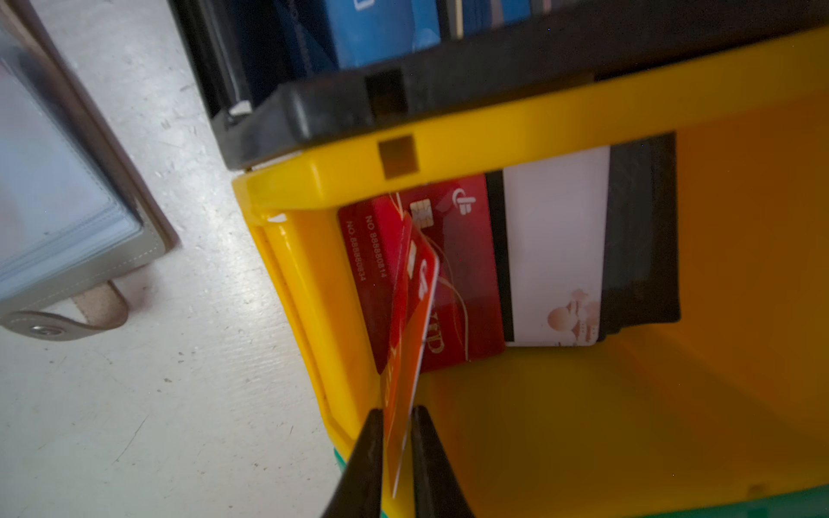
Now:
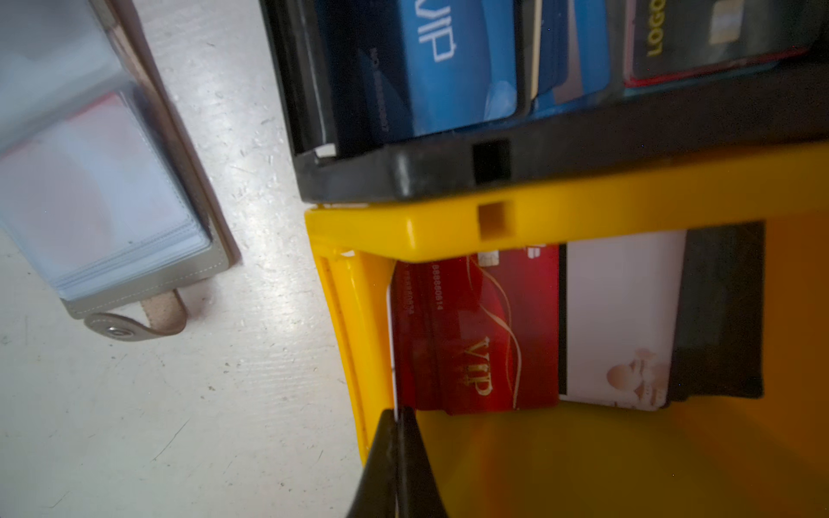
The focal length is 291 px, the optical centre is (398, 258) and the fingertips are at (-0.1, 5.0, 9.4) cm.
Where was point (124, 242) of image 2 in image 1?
[39, 233]
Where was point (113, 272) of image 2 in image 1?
[33, 268]
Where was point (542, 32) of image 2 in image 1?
out of view
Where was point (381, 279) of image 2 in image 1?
[320, 243]
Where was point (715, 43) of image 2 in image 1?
out of view
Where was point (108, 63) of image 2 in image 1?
out of view
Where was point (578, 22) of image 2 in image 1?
out of view
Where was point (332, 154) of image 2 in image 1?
[247, 112]
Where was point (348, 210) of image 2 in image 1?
[265, 169]
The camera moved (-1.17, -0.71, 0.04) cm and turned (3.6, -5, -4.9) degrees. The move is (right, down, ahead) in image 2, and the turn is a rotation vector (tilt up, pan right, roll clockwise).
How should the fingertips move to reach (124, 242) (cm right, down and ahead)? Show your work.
In image 1: (39, 233)
Lens distortion: small, but non-square pixels can throw off triangulation
Estimated depth ~ 13.7 cm
Right of the camera = (x - centre x) * depth / focal length = (124 - 398) * 13.7 / 291 = -12.9 cm
Down from the camera = (y - centre y) * depth / focal length = (242 - 258) * 13.7 / 291 = -0.8 cm
Offset = (right, down, depth) - fingertips = (-12.9, -0.8, 13.7) - (-0.1, 5.0, 9.4) = (-12.8, -5.8, 4.3) cm
Would closing now pinch that exact spot? no
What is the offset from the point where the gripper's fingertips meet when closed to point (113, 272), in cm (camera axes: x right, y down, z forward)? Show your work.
In image 1: (33, 268)
Lens distortion: small
Corrected for the turn = (33, 268) rotated by (-3.6, 5, 4.9) degrees = (91, 257)
Disparity in x = 91 - 113 = -22 px
Pixels from centre = 91 - 398 = -307 px
Depth = (focal length * move right - pixels from centre * move ahead) / disparity = (291 * (-1.17) - (-307) * 0.04) / (-22) = (-340.47 - (-12.28)) / (-22) = -328.19 / (-22) = 14.9 cm
Right of the camera = (x - centre x) * depth / focal length = (113 - 398) * 14.9 / 291 = -14.6 cm
Down from the camera = (y - centre y) * depth / focal length = (272 - 258) * 14.9 / 291 = 0.7 cm
Offset = (right, down, depth) - fingertips = (-14.6, 0.7, 14.9) - (-0.1, 5.0, 9.4) = (-14.5, -4.3, 5.5) cm
Would closing now pinch that exact spot? no
